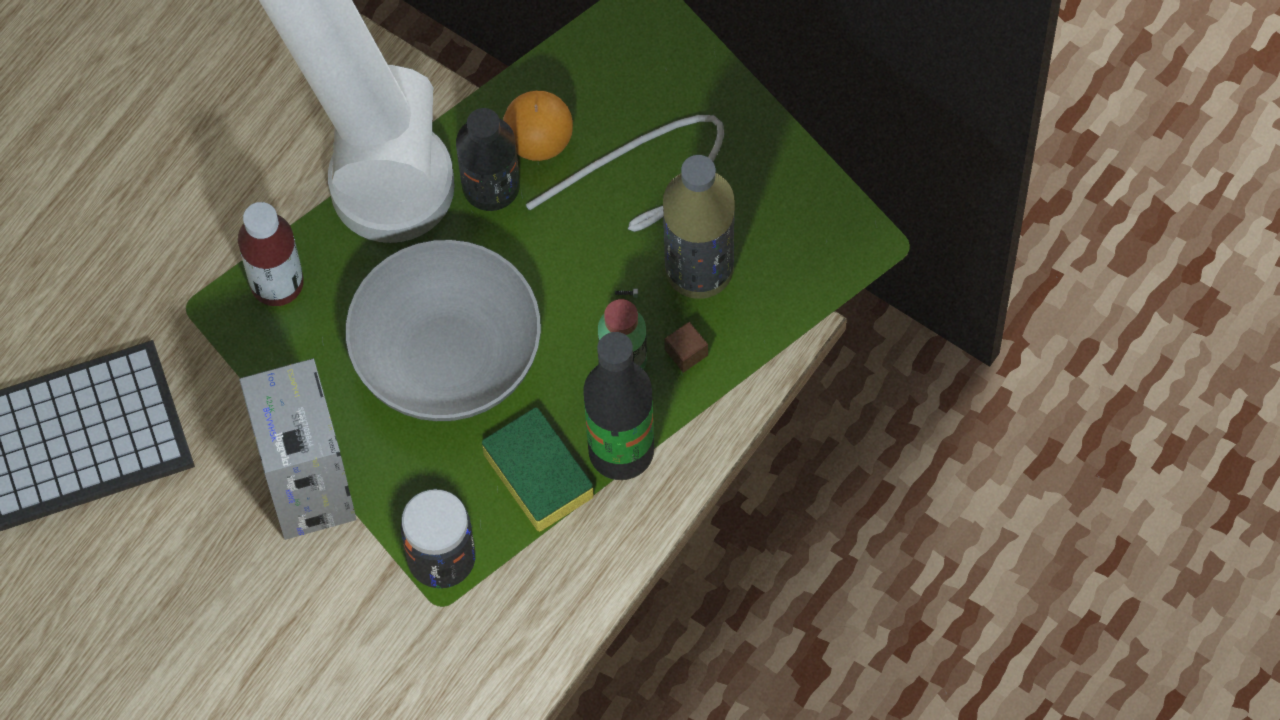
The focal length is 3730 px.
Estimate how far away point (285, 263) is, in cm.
338.9
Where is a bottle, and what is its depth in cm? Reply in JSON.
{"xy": [698, 230], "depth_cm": 332.2}
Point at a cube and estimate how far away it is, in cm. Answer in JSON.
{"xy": [686, 347], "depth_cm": 340.4}
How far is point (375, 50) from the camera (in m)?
3.259
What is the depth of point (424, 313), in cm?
344.8
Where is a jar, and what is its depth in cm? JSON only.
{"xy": [438, 539], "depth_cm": 325.9}
